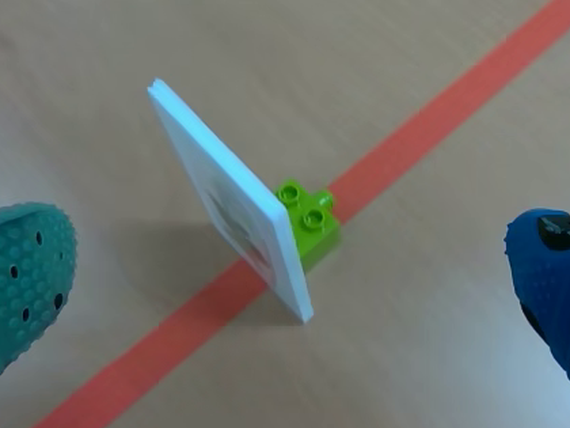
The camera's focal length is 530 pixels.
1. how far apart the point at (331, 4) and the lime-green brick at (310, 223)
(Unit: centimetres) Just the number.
15.2
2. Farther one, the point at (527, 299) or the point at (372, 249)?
point at (372, 249)
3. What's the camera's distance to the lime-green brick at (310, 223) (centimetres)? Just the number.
23.2
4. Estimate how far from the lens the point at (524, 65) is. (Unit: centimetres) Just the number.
27.4
